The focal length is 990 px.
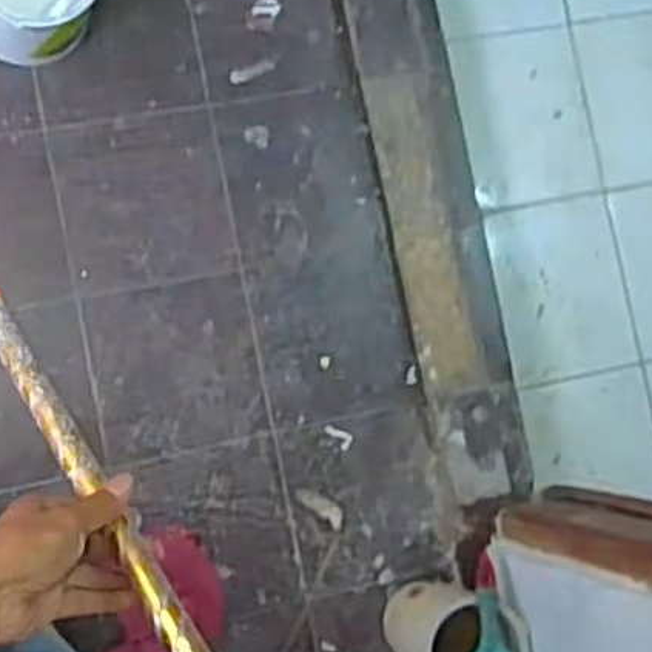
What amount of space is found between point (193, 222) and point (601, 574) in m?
0.720

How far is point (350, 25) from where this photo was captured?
156.9 cm

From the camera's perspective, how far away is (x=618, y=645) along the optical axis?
4.002 ft

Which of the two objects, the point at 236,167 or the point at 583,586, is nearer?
the point at 583,586

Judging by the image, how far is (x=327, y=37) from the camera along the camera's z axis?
1561 millimetres

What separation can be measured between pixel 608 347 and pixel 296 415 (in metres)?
0.620

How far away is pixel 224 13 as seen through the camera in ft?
4.961

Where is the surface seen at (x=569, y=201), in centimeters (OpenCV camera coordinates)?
(41.5, -21.9, 181.9)

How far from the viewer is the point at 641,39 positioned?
1.861 meters

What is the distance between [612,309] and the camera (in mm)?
1832

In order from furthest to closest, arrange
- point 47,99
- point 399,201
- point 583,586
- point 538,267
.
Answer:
point 538,267
point 399,201
point 47,99
point 583,586

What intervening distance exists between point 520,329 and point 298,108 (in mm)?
549

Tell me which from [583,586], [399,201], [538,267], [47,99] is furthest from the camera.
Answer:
[538,267]

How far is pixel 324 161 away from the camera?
1.555 metres

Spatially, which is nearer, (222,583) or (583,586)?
(583,586)

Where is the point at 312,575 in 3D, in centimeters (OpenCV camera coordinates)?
(-2.5, 37.0, 149.1)

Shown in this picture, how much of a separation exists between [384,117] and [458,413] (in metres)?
0.469

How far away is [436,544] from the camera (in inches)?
61.46

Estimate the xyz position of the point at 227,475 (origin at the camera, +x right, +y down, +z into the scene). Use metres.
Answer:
(-0.148, 0.221, 1.465)

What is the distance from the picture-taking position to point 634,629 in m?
1.192

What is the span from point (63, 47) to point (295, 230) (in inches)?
17.33

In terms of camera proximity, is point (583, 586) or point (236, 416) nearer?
point (583, 586)

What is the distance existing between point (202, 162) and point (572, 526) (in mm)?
715
